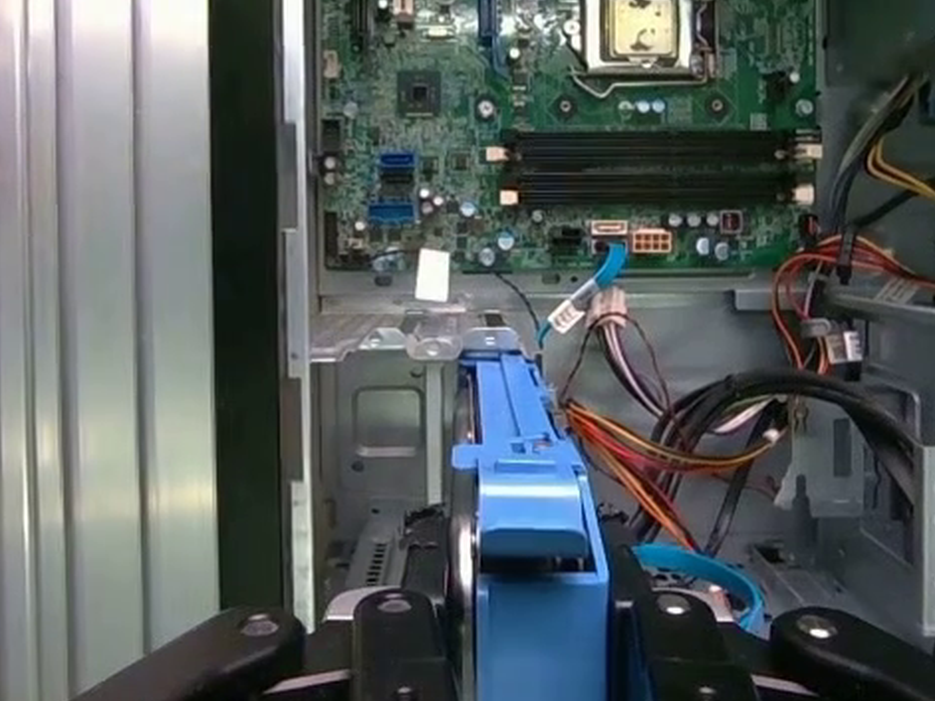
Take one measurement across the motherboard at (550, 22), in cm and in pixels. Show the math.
Real size ≈ 24.5 cm
Edges: (320, 22), (814, 22)
Size in pixels = 814 - 320 = 494 px
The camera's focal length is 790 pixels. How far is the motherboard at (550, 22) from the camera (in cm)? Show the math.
Depth = focal length × real size / size in pixels = 790 × 24.5 / 494 = 39.2 cm
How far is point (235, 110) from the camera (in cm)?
22.9
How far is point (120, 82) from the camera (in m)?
0.40
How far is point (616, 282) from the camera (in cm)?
39.8
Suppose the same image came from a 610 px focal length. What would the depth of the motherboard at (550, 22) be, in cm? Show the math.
Depth = focal length × real size / size in pixels = 610 × 24.5 / 494 = 30.3 cm
